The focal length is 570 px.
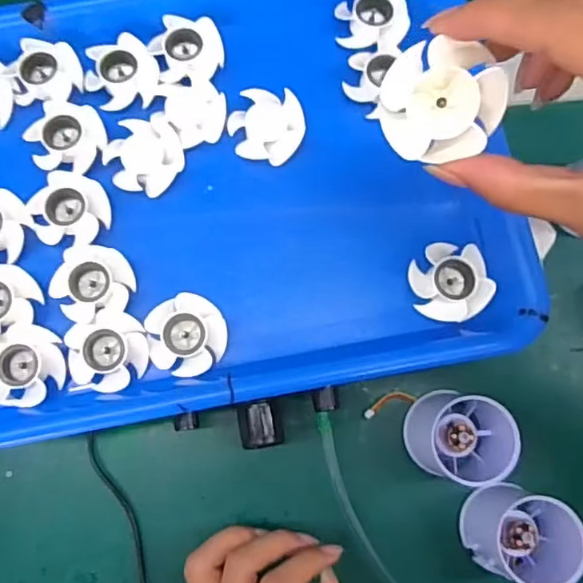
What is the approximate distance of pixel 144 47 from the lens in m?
0.340

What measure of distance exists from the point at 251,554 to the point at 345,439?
0.103 metres

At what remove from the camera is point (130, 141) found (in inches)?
12.86

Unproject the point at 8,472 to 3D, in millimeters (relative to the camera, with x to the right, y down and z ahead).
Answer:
(-188, 120, 362)

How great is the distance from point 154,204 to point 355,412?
0.623ft

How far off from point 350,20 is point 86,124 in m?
0.173

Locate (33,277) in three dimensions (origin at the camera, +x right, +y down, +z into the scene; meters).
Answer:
(-0.147, -0.008, 0.314)

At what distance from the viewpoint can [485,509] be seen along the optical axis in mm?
374

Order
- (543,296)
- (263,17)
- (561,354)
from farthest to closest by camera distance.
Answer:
(561,354) → (263,17) → (543,296)

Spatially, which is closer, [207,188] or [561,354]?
[207,188]

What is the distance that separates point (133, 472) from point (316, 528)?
125 millimetres

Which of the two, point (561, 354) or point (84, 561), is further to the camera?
point (561, 354)

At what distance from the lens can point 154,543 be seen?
363mm

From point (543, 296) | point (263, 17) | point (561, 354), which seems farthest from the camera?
point (561, 354)

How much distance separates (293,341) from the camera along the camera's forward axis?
0.328 metres

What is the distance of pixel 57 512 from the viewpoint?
35.7cm

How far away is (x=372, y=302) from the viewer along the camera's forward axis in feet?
1.096

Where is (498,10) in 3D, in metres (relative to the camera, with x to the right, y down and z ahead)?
(0.066, -0.090, 0.189)

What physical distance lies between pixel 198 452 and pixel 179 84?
0.236m

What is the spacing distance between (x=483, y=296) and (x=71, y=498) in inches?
11.17

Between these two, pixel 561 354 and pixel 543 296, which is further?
pixel 561 354

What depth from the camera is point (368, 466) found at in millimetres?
385

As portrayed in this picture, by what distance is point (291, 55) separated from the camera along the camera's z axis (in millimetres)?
360
